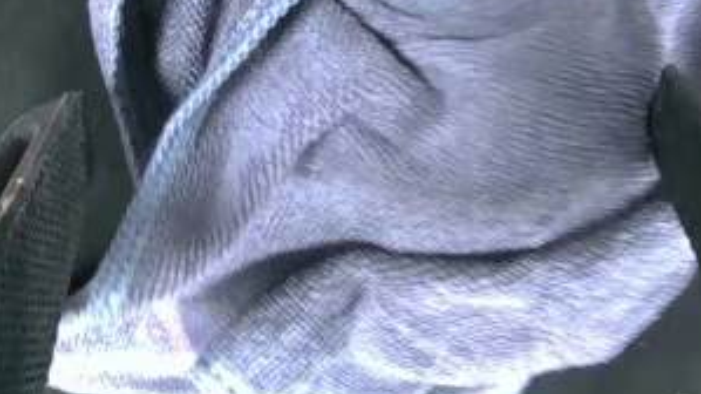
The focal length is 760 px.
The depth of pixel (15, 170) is 97 millimetres.
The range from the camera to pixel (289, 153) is 126 millimetres.
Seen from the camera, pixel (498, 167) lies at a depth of 125 millimetres.
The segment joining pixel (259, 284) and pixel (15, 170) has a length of 58 millimetres.
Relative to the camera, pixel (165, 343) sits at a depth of 140 millimetres.
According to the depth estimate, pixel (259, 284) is 144 millimetres from the camera.
